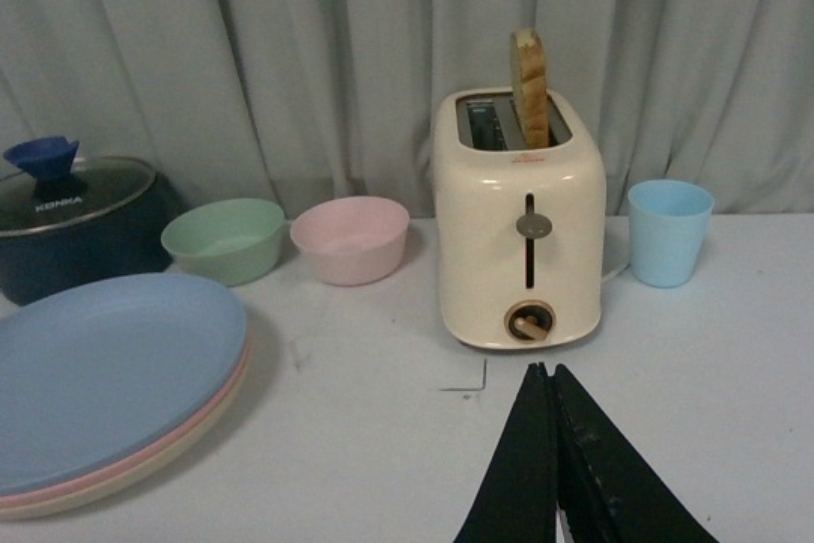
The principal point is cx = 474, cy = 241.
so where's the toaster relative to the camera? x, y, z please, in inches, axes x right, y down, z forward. [1.2, -0.9, 16.4]
